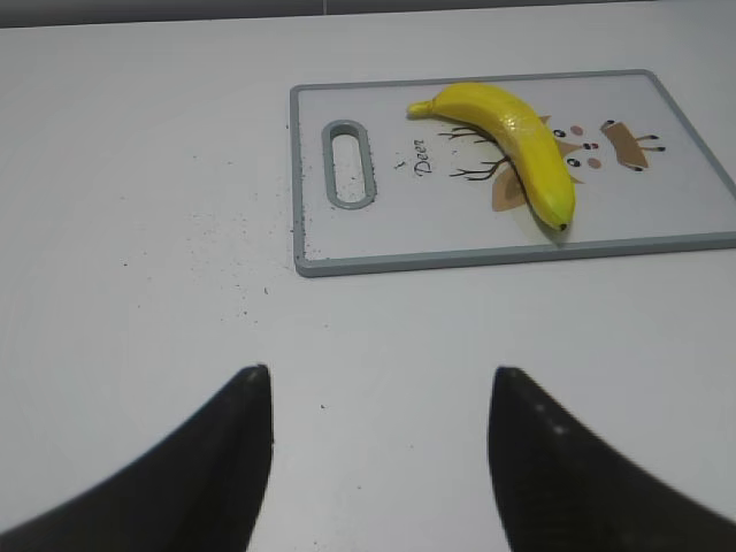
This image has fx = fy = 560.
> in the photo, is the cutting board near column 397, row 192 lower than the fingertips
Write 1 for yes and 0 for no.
0
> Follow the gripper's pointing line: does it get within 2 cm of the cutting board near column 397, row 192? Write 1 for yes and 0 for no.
0
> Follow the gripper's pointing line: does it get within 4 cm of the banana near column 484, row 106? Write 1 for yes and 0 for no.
0
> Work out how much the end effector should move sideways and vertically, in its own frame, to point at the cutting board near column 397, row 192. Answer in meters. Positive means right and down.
(0.017, 0.038)
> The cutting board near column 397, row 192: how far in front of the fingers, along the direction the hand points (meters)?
0.351
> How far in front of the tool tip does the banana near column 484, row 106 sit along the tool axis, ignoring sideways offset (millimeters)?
399
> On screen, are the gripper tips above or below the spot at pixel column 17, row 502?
above
